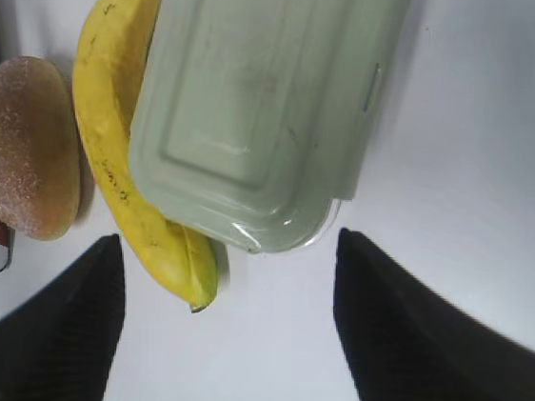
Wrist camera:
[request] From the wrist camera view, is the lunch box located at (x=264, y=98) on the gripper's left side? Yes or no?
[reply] no
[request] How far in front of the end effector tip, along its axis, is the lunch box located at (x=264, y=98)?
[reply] Around 7.3 cm to go.
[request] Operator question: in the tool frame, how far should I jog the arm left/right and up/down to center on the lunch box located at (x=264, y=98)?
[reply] Move 1.5 cm to the right and 2.3 cm up.
